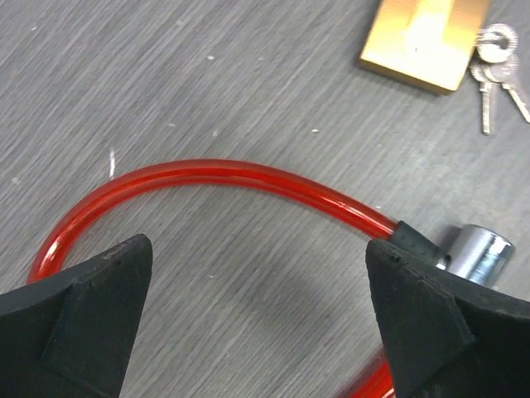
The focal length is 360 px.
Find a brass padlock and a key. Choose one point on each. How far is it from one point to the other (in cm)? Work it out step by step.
Brass padlock: at (418, 46), depth ≈ 17.7 cm
Key: at (487, 84), depth ≈ 18.8 cm
Difference across the image ≈ 4.4 cm
Depth difference = 18.8 - 17.7 = 1.1 cm
Straight-line distance = √(difference across the image² + depth difference²) = √(4.4² + 1.1²) = 4.5 cm
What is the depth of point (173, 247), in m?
0.195
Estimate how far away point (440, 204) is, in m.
0.188
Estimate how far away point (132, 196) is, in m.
0.196
